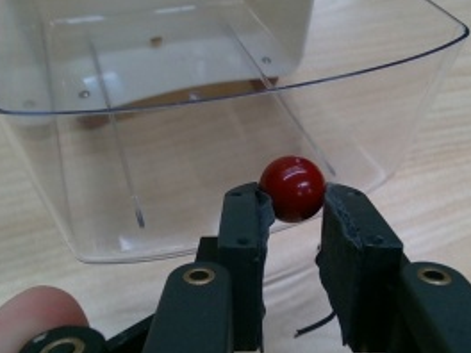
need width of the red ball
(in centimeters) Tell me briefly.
Somewhere near 1.6cm.

